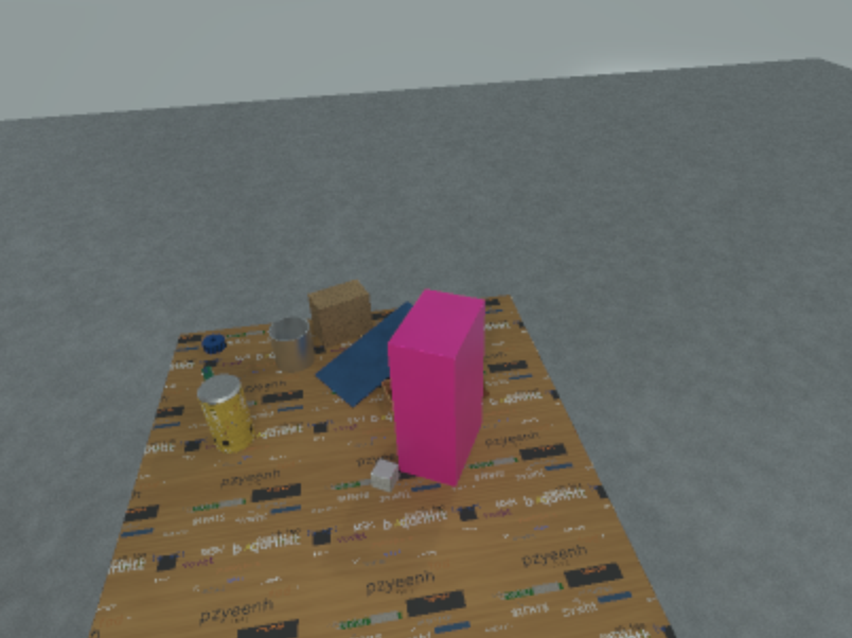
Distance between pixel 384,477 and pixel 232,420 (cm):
26.0
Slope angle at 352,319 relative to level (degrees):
90
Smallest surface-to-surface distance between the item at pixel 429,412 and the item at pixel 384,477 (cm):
1.1
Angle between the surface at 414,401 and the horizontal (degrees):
90
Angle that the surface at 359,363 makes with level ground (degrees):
12
